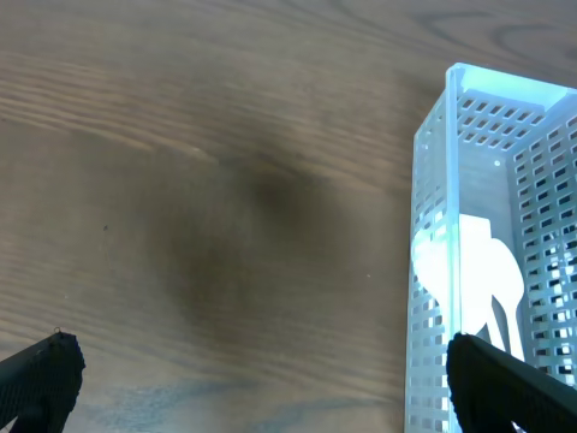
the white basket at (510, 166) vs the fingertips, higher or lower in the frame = higher
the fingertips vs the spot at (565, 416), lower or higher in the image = higher
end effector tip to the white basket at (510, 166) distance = 40.1cm
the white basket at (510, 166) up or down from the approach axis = down
